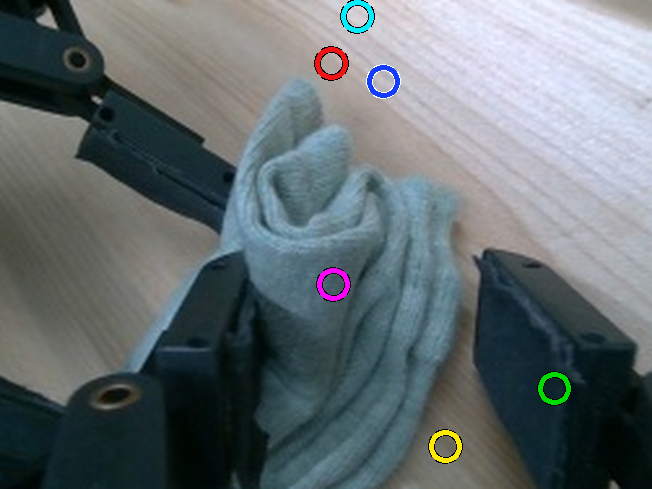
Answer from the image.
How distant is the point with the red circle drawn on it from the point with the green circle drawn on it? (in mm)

Taking depth into account, the point with the green circle drawn on it and the point with the red circle drawn on it are 106 millimetres apart.

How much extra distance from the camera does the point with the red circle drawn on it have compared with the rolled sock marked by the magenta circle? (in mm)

Depth-wise, the point with the red circle drawn on it exceeds the rolled sock marked by the magenta circle by 62 millimetres.

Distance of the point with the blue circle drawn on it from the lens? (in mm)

As far as I can tell, the point with the blue circle drawn on it is 140 millimetres from the camera.

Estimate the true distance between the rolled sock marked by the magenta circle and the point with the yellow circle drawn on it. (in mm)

The distance of the rolled sock marked by the magenta circle from the point with the yellow circle drawn on it is about 43 millimetres.

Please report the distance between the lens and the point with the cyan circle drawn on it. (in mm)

The point with the cyan circle drawn on it appears at a camera distance of 151 millimetres.

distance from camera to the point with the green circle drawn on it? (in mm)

The point with the green circle drawn on it appears at a camera distance of 69 millimetres.

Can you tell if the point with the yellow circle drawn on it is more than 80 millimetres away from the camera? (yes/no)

Yes

